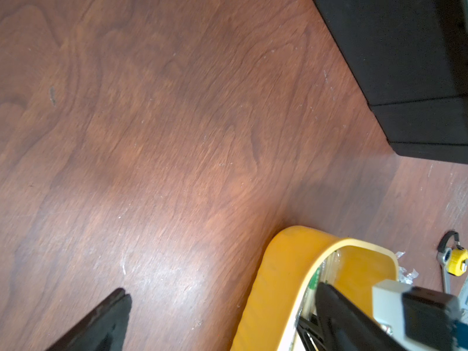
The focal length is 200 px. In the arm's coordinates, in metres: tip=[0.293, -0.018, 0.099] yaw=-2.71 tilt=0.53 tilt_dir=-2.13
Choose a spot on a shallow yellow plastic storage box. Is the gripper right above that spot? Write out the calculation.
Shallow yellow plastic storage box: pixel (300, 246)
Where the gripper would land: (183, 223)
Error right in the picture ≈ 0.095 m
Error up in the picture ≈ -0.023 m
Picture right, in the arm's axes = (cos(yaw), sin(yaw)) = (cos(-2.71), sin(-2.71)) = (-0.908, -0.418)
Picture up, in the arm's axes = (-sin(yaw), cos(yaw)) = (0.418, -0.908)
Move = error right × picture right + error up × picture up = 0.095 × (-0.908, -0.418) + (-0.023) × (0.418, -0.908) = (-0.096, -0.019) m
Target = tip + move = (0.293, -0.018) + (-0.096, -0.019) = (0.197, -0.037) m
Distance to move = √((-0.096)² + (-0.019)²) = 0.098 m
Lined up (within 0.02 m)? 0.098 ≥ 0.02, so no
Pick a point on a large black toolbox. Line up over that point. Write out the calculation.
Large black toolbox: pixel (425, 51)
Where the gripper would land: (183, 223)
Error right in the picture ≈ 0.186 m
Error up in the picture ≈ 0.132 m
Picture right, in the arm's axes = (cos(yaw), sin(yaw)) = (cos(-2.71), sin(-2.71)) = (-0.908, -0.418)
Picture up, in the arm's axes = (-sin(yaw), cos(yaw)) = (0.418, -0.908)
Move = error right × picture right + error up × picture up = 0.186 × (-0.908, -0.418) + 0.132 × (0.418, -0.908) = (-0.114, -0.198) m
Target = tip + move = (0.293, -0.018) + (-0.114, -0.198) = (0.179, -0.216) m
Distance to move = √((-0.114)² + (-0.198)²) = 0.228 m
Lined up already (within 0.02 m)? 0.228 ≥ 0.02, so no
